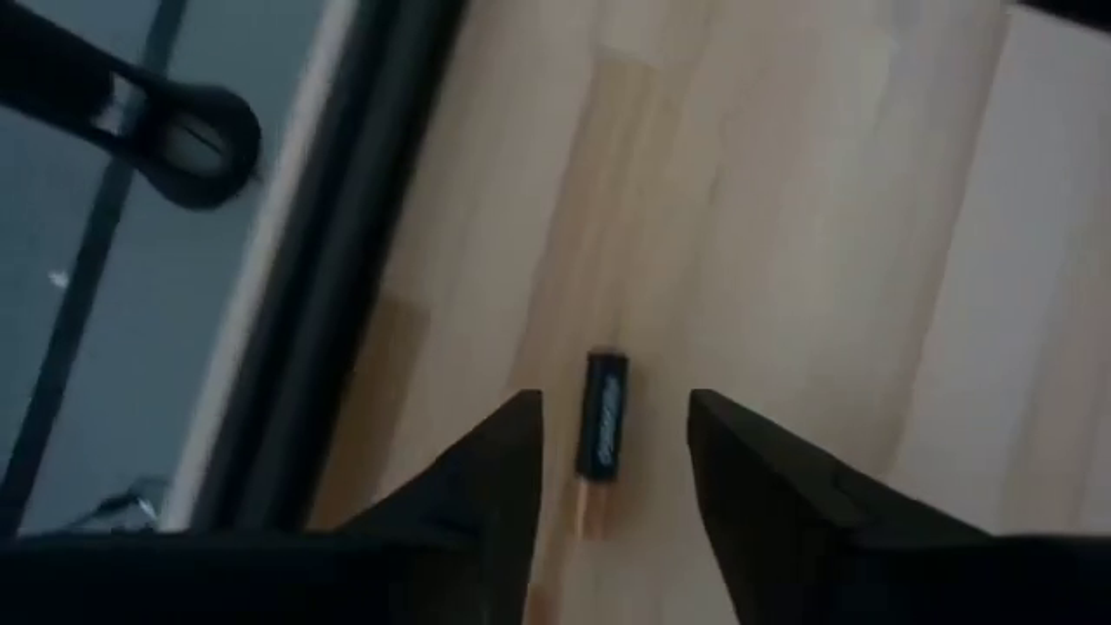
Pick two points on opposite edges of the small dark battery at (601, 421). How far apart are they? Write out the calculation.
Actual span: about 3.0 cm
Endpoints: (594, 481), (610, 350)
Span in pixels = sqrt((610 - 594)^2 + (481 - 350)^2) = 132 px
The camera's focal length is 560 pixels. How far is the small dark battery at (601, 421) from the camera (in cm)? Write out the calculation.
Distance from the camera = focal length * actual span / span in pixels = 560 * 3.0 / 132 = 12.7 cm
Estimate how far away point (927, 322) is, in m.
0.122
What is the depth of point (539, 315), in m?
0.135
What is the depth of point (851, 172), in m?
0.126
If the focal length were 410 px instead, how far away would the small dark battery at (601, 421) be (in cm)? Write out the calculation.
Distance from the camera = focal length * actual span / span in pixels = 410 * 3.0 / 132 = 9.3 cm
